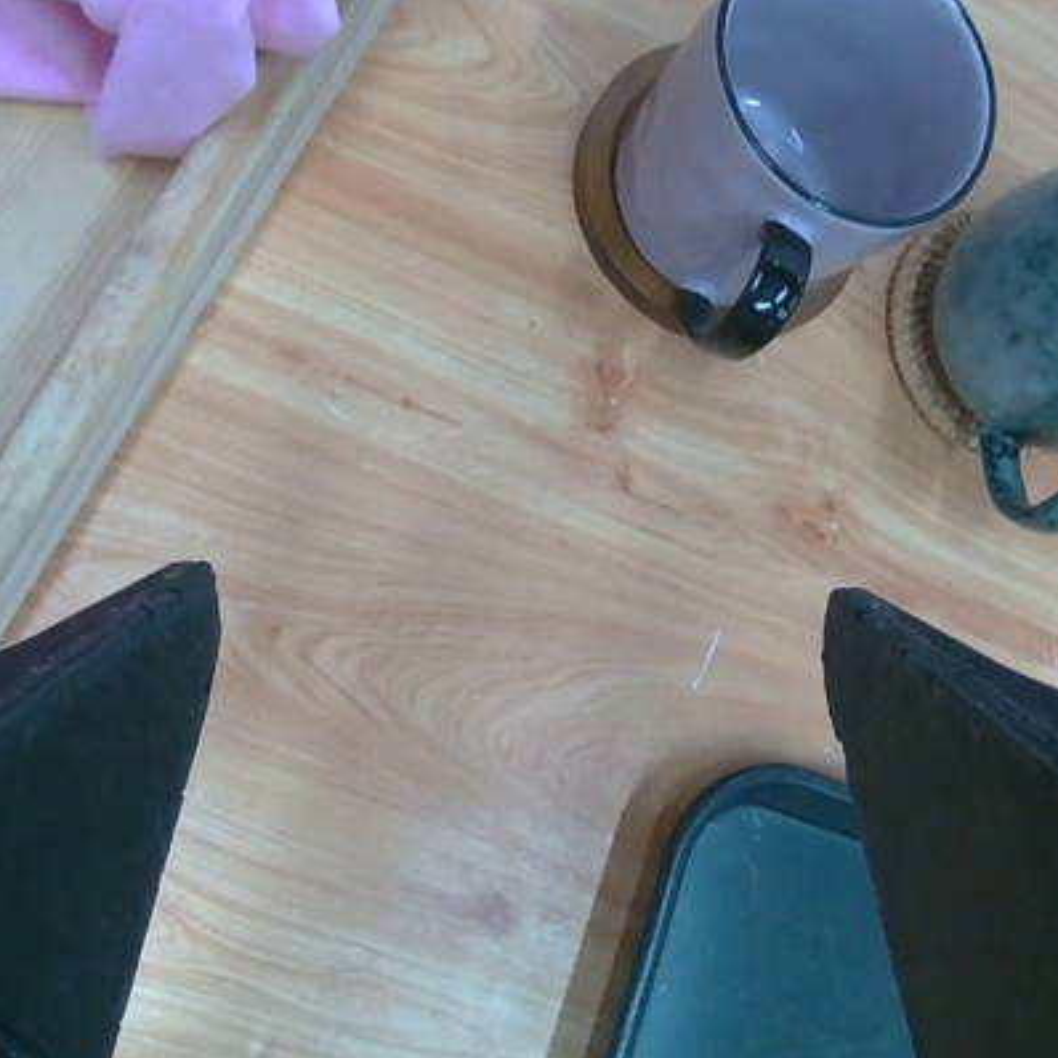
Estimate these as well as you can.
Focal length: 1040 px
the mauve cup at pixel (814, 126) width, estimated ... 8 cm
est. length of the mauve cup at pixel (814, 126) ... 12 cm
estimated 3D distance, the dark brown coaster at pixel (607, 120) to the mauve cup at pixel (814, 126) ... 7 cm
